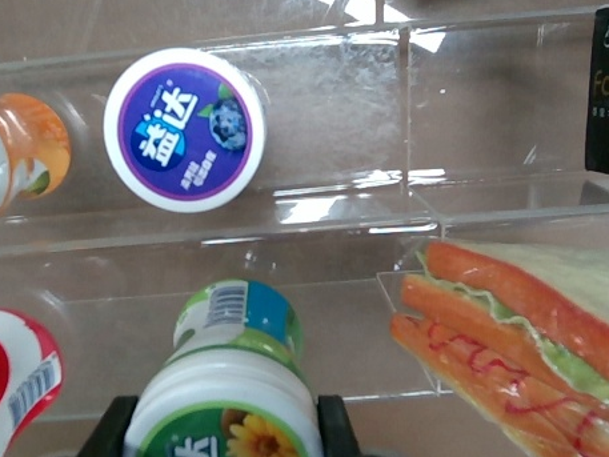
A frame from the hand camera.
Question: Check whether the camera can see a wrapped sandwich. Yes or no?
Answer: Yes.

